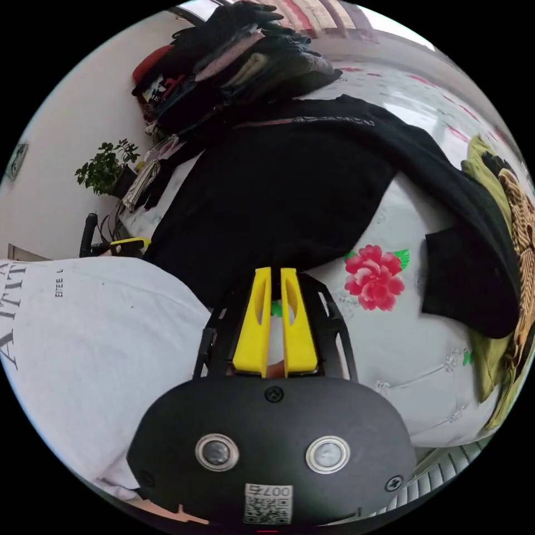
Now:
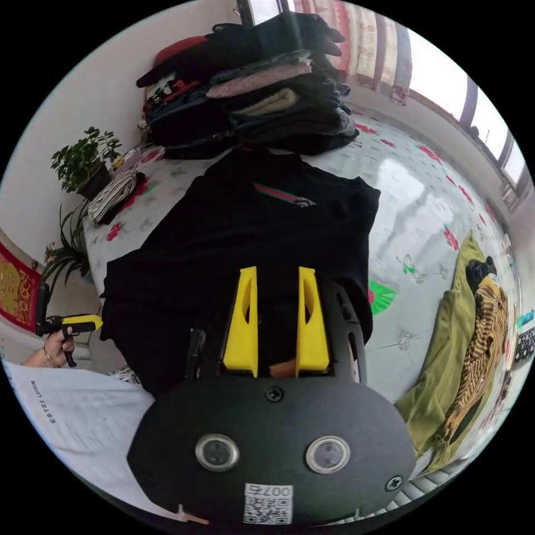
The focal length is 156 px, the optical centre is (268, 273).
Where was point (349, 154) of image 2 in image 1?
[335, 87]
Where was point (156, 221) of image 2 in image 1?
[183, 178]
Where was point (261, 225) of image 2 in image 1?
[264, 142]
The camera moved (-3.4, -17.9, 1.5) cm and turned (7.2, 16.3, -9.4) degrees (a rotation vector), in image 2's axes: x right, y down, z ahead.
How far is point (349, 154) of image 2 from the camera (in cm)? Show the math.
In image 1: (335, 87)
Lens distortion: too large to triangulate
Depth ≈ 42.3 cm
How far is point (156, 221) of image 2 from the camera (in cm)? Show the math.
In image 1: (183, 178)
Lens distortion: too large to triangulate
Depth ≈ 37.0 cm
